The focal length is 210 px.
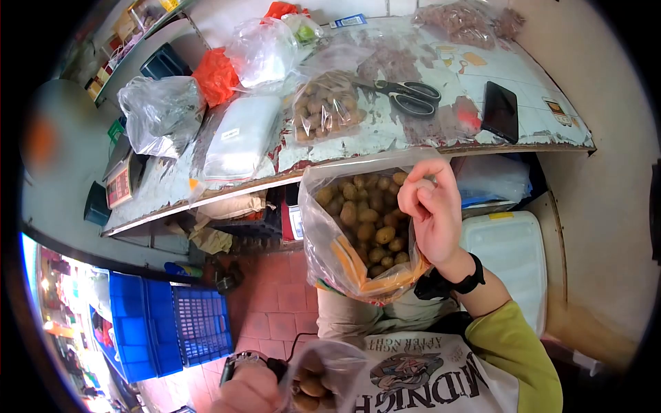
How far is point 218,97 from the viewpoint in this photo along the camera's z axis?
1.406ft

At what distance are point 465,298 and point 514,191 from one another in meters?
0.468

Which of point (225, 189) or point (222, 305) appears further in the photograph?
point (222, 305)

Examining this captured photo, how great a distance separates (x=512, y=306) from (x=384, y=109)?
0.398m

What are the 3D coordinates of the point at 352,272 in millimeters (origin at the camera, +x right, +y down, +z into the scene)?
(8, 73, 251)

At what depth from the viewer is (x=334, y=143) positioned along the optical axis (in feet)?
1.057

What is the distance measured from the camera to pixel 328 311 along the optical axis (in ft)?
1.471

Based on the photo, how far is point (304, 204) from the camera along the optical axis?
0.259 meters

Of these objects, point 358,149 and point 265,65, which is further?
point 265,65

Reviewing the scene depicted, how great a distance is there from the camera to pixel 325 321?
448 mm

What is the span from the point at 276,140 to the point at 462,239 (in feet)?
2.051

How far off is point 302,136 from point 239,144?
0.120 metres

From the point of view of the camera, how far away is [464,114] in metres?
0.308

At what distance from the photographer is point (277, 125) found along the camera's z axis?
353 mm

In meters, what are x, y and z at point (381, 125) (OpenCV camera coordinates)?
(0.058, -0.142, 0.321)

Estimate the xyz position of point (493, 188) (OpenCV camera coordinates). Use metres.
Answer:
(0.497, -0.083, 0.580)

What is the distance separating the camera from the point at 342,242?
266 mm

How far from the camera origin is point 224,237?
1.036 metres

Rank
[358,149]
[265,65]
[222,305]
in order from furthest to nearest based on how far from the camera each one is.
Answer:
[222,305] → [265,65] → [358,149]

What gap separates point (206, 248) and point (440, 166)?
1.228 m

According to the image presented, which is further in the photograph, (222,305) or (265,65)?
(222,305)

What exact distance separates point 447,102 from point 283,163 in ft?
1.039

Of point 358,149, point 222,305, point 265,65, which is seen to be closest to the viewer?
point 358,149
